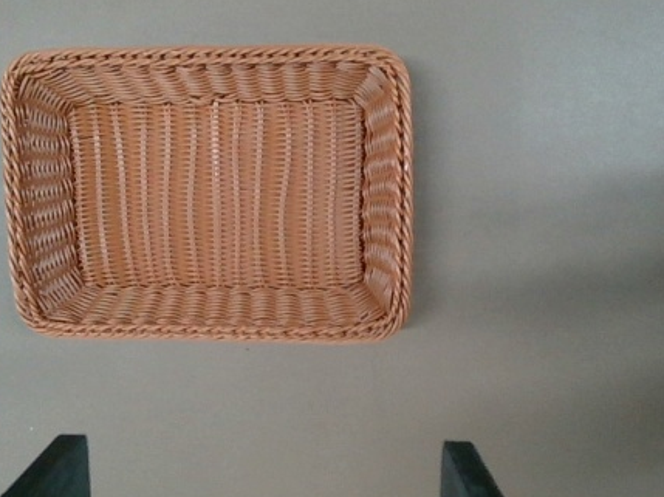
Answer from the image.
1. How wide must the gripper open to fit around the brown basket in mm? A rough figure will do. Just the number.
242
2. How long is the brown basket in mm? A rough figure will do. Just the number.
344
